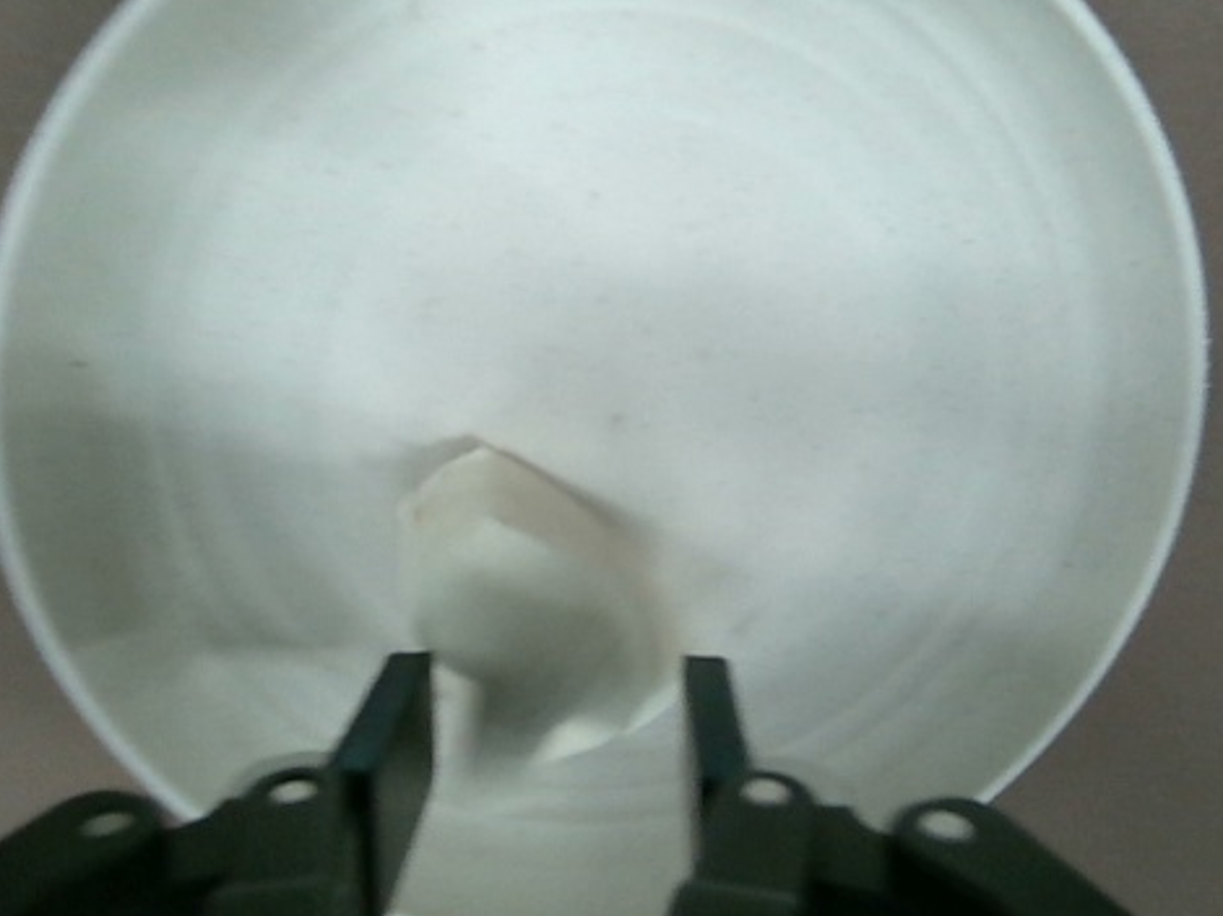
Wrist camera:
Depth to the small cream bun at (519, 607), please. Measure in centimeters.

17.0 centimeters

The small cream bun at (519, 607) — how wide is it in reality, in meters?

0.044 meters

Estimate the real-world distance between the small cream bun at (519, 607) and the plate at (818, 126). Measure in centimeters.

9.5 centimeters

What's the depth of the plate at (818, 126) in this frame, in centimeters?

16.9 centimeters

